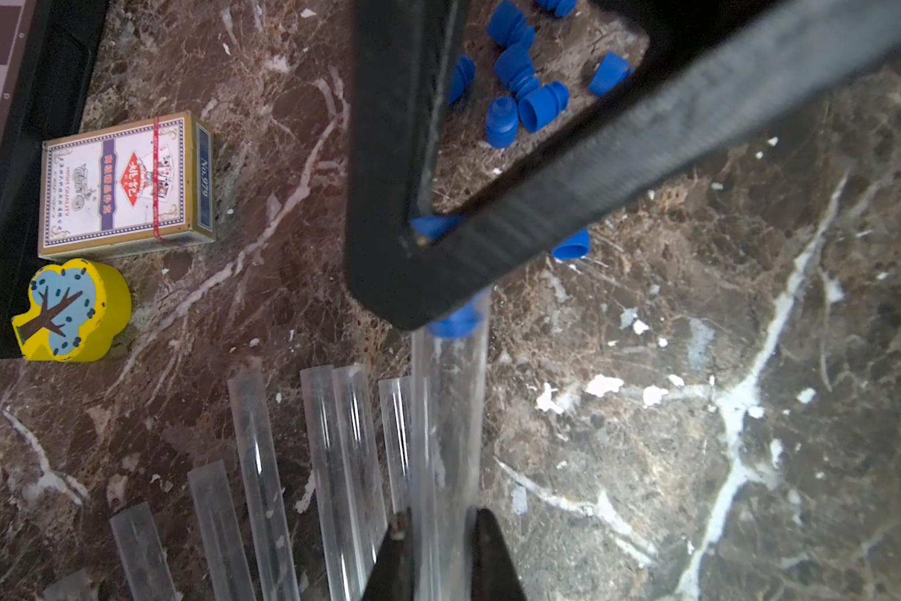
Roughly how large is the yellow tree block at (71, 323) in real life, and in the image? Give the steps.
Actual size ≈ 4.9 cm
Edge pixels: (71, 260), (71, 361)
Size in pixels = 361 - 260 = 101 px
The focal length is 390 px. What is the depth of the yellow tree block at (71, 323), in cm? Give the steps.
Depth = focal length · actual size / size in pixels = 390 · 4.9 / 101 = 18.9 cm
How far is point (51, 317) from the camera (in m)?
0.196
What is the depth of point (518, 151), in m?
0.184
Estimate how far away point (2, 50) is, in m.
0.202
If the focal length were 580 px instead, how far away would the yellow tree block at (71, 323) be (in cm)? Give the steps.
Depth = focal length · actual size / size in pixels = 580 · 4.9 / 101 = 28.1 cm
